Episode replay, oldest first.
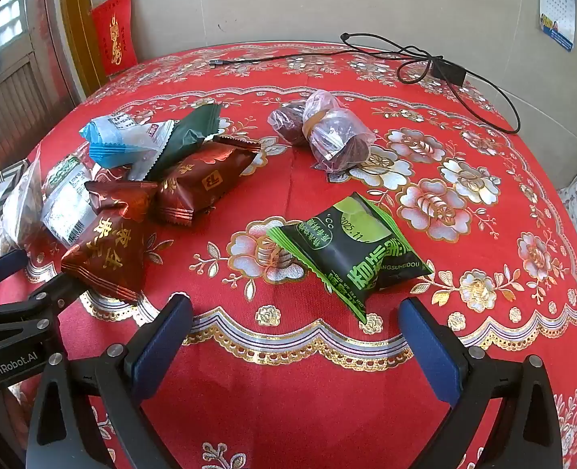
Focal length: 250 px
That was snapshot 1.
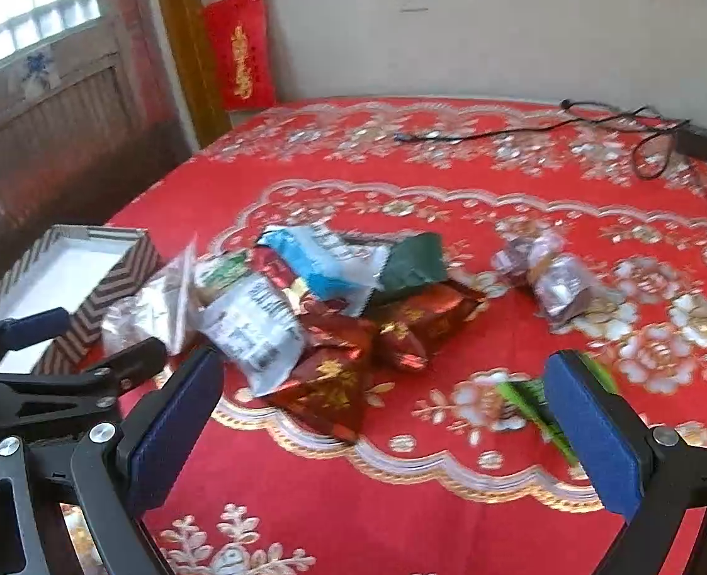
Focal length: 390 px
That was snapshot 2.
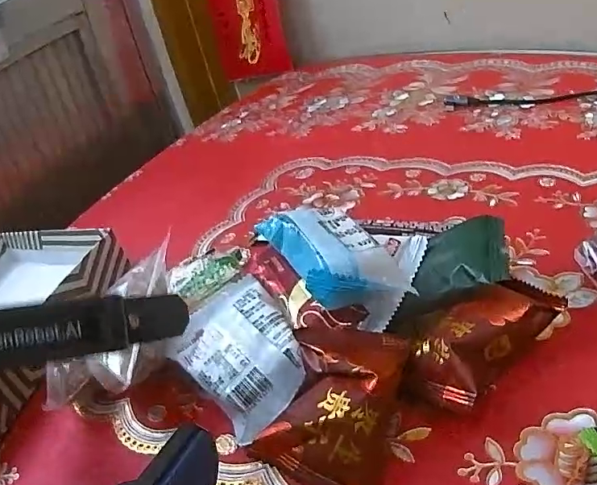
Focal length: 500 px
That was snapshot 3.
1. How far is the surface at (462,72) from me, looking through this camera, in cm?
About 53.2 centimeters
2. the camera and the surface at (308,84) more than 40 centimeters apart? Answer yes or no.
Yes
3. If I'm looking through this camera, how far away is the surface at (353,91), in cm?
About 56.6 centimeters
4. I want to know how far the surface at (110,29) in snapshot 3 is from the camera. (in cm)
About 72.0 centimeters
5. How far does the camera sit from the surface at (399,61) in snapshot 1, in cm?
About 37.0 centimeters
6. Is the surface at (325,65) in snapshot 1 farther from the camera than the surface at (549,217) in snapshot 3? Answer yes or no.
Yes
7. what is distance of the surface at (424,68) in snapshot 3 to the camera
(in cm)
About 57.7 centimeters
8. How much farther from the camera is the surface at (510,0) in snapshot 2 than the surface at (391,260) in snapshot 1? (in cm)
34.2 centimeters
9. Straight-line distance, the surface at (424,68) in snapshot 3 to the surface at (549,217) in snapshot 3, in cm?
About 36.4 centimeters
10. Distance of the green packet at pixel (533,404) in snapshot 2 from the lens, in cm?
About 17.9 centimeters
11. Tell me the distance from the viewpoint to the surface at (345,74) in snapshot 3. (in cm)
About 64.3 centimeters
